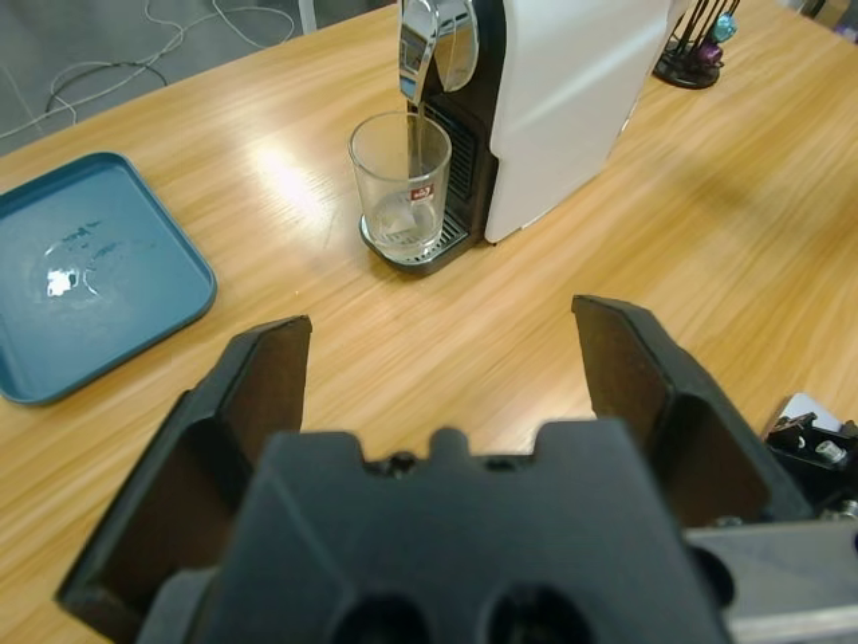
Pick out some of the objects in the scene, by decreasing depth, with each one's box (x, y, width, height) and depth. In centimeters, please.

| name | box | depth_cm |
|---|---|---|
| black capsule holder | [653, 0, 87, 89] | 52.4 |
| blue tray | [0, 153, 216, 251] | 34.1 |
| clear glass cup | [349, 113, 103, 147] | 31.7 |
| white coffee machine | [385, 0, 303, 274] | 26.2 |

